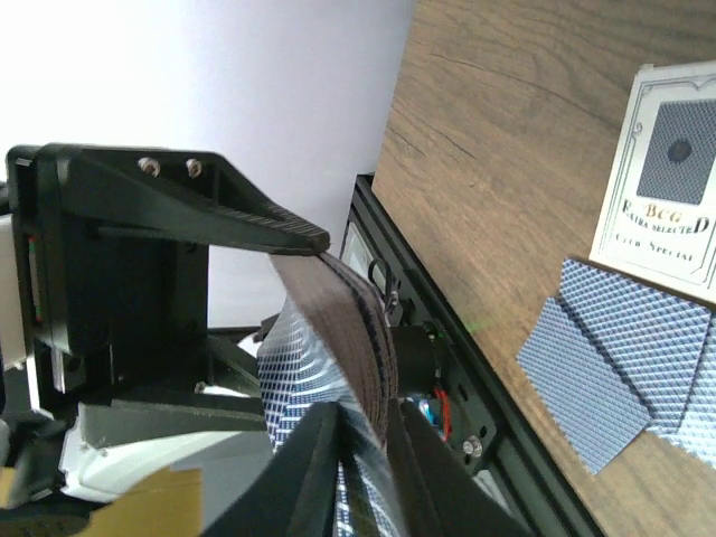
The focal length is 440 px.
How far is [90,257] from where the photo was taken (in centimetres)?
14.4

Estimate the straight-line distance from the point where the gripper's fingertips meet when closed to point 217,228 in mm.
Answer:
73

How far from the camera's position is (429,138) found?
419 mm

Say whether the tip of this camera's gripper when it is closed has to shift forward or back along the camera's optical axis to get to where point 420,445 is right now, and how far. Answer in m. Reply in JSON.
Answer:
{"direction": "back", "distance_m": 0.026}

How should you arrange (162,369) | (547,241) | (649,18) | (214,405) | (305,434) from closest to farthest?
(305,434) → (214,405) → (162,369) → (649,18) → (547,241)

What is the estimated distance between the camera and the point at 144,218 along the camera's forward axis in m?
0.133

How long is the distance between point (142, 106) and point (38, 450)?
1.167 ft

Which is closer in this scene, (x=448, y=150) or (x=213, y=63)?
(x=448, y=150)

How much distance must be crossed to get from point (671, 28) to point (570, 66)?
0.060 m

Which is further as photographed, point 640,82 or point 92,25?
point 92,25

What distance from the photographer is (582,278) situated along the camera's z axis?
245mm

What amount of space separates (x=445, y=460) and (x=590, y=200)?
22.6 centimetres

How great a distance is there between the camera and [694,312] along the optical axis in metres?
0.188

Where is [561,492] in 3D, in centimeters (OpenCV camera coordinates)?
(12.5, 13.7, 26.3)

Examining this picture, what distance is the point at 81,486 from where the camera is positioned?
343 millimetres

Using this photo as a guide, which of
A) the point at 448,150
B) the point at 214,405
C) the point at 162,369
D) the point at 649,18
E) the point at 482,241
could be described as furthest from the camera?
the point at 448,150

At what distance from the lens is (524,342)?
0.295 m

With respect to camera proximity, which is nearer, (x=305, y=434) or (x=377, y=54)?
(x=305, y=434)

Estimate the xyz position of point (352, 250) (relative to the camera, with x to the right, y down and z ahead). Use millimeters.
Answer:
(-4, -26, 626)

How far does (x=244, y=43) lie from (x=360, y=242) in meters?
0.275

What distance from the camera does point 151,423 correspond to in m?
0.153

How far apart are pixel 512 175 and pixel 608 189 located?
0.099 meters

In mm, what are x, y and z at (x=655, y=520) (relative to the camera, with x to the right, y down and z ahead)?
(145, 122, 209)

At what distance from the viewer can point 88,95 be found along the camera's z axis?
462mm

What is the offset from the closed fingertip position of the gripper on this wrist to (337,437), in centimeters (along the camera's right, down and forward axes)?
(-0.5, -0.3, -1.4)

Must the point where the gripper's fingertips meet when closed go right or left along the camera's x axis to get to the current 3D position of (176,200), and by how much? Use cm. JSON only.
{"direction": "left", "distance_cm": 5.5}

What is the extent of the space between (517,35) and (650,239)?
0.186 m
